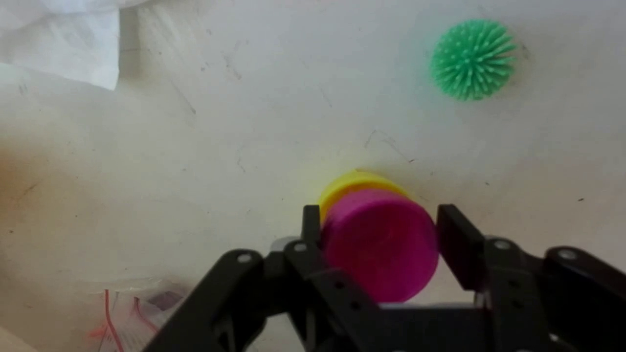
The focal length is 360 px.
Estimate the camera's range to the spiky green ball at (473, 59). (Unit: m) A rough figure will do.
0.17 meters
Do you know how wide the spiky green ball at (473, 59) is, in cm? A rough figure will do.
4 centimeters
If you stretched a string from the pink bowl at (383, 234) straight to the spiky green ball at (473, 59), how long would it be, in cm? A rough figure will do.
10 centimeters
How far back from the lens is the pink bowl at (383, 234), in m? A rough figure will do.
0.18 meters
